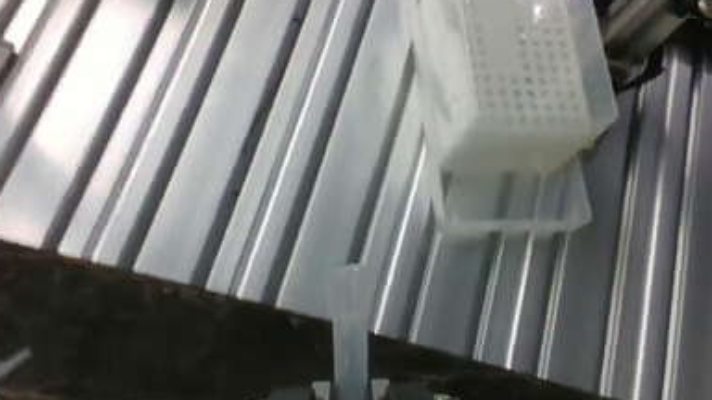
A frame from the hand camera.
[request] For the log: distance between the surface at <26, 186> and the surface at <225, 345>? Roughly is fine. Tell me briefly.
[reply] Close to 14 cm.
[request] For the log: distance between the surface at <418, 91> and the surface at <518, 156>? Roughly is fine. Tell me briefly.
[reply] Close to 8 cm.
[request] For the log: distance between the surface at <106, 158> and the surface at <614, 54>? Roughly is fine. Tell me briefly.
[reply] Close to 33 cm.
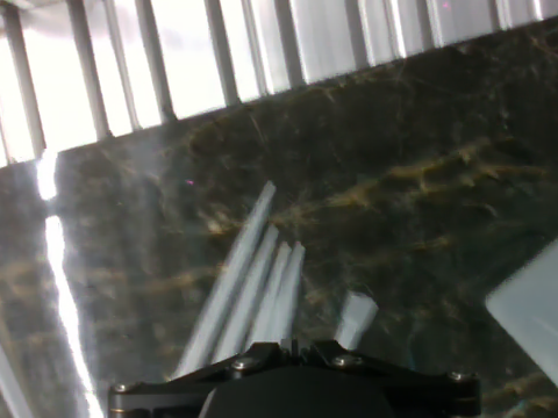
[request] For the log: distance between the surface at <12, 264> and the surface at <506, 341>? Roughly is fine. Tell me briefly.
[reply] Close to 30 cm.
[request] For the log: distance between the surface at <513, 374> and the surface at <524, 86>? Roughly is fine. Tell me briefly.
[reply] Close to 17 cm.
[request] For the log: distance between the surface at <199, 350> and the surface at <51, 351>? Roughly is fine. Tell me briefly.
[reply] Close to 9 cm.
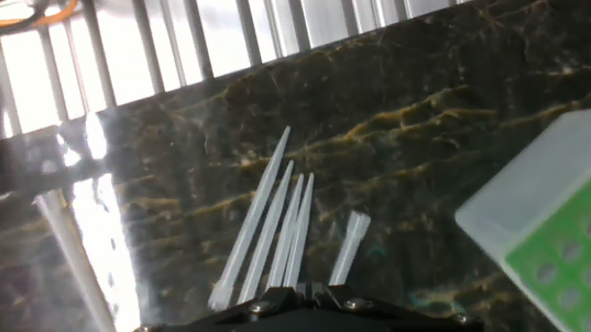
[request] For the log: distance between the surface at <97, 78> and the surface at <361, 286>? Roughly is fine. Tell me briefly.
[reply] Close to 26 cm.
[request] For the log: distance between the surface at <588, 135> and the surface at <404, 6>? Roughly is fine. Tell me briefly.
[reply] Close to 16 cm.
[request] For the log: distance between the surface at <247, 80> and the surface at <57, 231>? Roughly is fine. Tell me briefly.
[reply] Close to 19 cm.
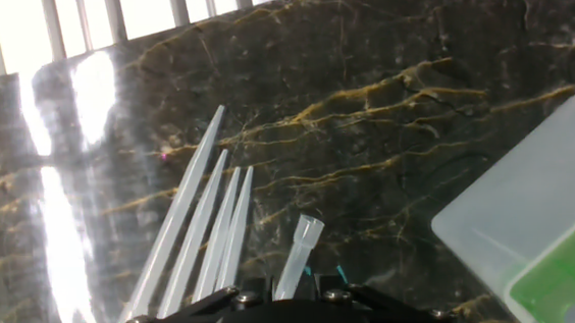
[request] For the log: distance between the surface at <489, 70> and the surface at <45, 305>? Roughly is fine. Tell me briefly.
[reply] Close to 31 cm.
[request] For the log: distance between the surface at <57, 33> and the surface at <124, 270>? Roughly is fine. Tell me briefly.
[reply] Close to 15 cm.
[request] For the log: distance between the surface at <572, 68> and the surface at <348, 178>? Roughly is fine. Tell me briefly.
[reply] Close to 15 cm.
